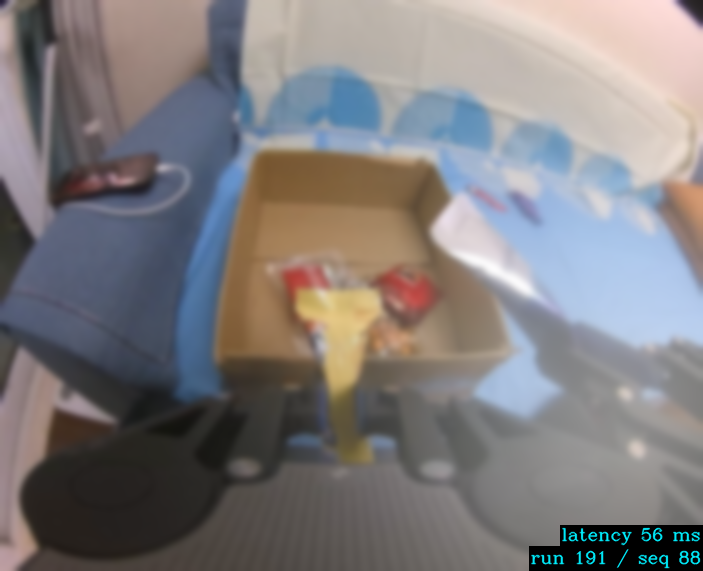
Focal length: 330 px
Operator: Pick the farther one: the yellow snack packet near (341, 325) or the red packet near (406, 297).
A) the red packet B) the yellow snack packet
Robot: A) the red packet
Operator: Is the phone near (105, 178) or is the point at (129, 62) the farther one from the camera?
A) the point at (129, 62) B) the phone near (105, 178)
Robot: A) the point at (129, 62)
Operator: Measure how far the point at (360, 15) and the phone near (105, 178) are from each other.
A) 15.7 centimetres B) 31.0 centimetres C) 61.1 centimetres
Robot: C) 61.1 centimetres
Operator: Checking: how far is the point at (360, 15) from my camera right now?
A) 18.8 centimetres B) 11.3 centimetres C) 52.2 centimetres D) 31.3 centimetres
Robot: C) 52.2 centimetres
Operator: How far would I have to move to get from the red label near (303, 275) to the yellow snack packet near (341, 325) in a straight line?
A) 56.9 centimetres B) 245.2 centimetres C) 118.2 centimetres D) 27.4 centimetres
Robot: D) 27.4 centimetres
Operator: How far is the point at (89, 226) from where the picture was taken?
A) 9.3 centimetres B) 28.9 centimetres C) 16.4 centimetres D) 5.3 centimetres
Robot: B) 28.9 centimetres
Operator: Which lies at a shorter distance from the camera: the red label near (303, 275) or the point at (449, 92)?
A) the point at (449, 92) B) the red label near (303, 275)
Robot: B) the red label near (303, 275)
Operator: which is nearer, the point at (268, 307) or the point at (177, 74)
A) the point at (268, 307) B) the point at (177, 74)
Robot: A) the point at (268, 307)
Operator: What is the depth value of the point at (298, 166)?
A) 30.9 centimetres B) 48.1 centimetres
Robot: B) 48.1 centimetres
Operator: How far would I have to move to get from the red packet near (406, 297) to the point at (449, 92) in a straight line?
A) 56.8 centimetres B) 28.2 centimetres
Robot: A) 56.8 centimetres
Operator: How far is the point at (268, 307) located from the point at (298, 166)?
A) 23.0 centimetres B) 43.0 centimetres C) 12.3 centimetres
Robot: A) 23.0 centimetres
